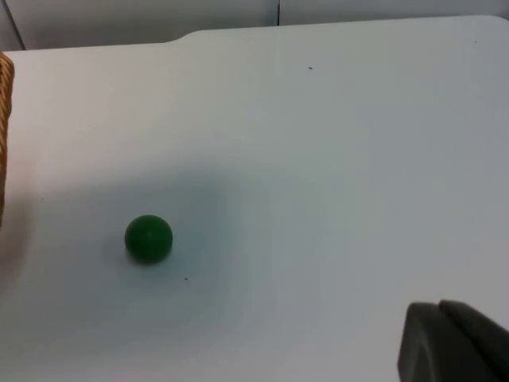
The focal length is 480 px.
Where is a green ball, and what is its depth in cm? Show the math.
Position in the image: (149, 235)
Opposite edges: (148, 215), (148, 263)
Span in pixels = 263 - 215 = 48 px
Actual span ~ 4.5 cm
Distance = focal length * actual span / span in pixels = 480 * 4.5 / 48 = 45.0 cm
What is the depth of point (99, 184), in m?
0.536
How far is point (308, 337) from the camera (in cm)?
41.7
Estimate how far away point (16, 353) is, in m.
0.410
